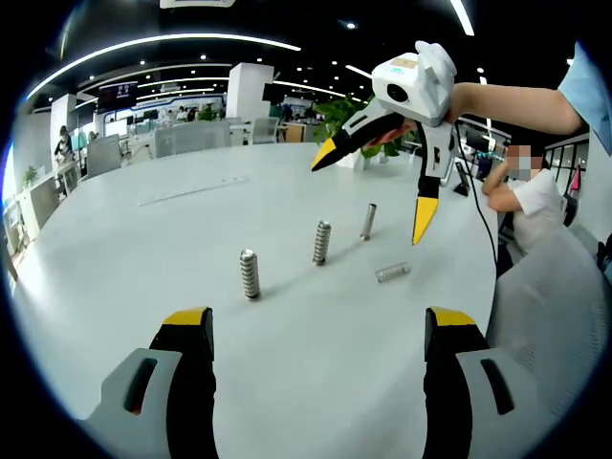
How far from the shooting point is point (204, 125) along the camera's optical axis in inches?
34.98

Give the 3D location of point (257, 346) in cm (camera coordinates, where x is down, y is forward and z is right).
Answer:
(10.5, 14.6, -4.9)

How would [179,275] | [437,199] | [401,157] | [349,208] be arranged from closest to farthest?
1. [437,199]
2. [179,275]
3. [349,208]
4. [401,157]

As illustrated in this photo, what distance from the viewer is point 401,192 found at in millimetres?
556

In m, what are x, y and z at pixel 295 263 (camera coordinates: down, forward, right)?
(0.050, 0.250, -0.024)

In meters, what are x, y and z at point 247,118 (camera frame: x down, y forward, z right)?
(-2.575, 4.288, -1.643)

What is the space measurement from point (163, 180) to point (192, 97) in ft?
19.896

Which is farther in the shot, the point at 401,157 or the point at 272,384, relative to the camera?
the point at 401,157

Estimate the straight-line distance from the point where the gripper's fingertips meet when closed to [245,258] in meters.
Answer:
0.083

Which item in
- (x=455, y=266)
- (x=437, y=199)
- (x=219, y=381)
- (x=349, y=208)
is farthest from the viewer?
(x=349, y=208)

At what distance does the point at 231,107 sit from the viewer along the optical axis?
13.660 ft

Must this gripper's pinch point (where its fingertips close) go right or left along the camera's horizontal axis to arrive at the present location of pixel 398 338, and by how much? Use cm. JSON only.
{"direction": "right", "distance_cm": 7.7}

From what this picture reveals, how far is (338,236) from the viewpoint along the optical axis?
313mm

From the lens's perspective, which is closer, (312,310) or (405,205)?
(312,310)

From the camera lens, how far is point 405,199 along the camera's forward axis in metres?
0.511

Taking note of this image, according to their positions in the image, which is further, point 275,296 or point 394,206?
point 394,206

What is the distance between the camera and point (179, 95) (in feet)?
13.781

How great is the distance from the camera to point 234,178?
0.517 meters

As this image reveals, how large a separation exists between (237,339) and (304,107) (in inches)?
252.57

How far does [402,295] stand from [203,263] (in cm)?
24.5

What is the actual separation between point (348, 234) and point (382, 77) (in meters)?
0.235

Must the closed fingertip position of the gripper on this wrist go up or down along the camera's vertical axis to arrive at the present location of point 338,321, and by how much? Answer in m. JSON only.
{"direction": "down", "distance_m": 0.036}

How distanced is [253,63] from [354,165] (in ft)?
17.742

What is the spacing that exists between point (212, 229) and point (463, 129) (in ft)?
21.328

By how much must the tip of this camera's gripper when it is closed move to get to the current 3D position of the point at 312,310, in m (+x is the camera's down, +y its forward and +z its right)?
(0.027, 0.073, -0.006)

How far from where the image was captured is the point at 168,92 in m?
3.865

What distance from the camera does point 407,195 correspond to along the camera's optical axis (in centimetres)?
54.4
